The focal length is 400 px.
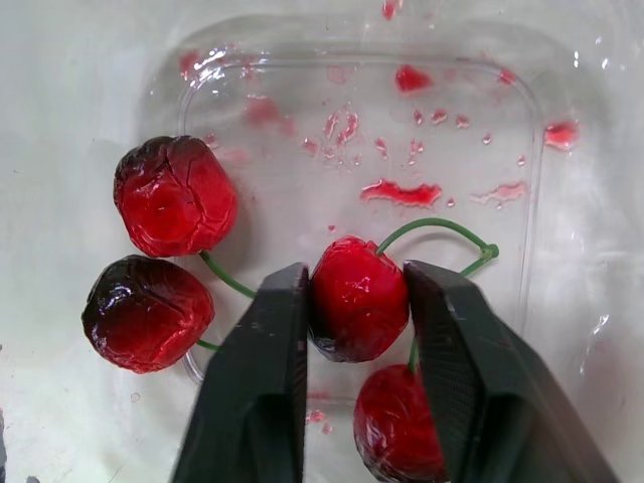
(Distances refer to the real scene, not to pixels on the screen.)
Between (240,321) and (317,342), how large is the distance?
3.0cm

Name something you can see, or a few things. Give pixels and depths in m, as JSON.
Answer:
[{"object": "curved green stem", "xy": [449, 226], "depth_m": 0.116}, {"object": "dark cherry", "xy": [146, 314], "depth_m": 0.102}, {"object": "single cherry", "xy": [358, 308], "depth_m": 0.089}, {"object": "bright red cherry", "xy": [174, 194], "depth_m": 0.098}]

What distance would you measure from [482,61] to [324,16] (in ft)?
0.149

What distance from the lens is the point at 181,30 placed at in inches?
4.43

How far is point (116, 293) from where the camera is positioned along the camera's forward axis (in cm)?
10.2

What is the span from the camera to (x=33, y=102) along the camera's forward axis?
11.8 cm

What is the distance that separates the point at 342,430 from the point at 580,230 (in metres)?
0.091

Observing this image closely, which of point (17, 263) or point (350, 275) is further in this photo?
point (17, 263)

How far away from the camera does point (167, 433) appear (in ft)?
0.428

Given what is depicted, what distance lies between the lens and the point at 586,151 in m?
0.110

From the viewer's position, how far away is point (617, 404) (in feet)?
0.362

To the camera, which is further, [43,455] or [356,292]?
[43,455]

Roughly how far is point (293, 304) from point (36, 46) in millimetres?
112

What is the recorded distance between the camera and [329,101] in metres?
0.114

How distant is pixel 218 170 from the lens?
10.6 cm

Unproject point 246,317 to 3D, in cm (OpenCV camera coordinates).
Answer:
(-1.4, 1.4, 7.3)

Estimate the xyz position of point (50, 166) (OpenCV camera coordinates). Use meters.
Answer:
(-0.084, -0.023, 0.121)
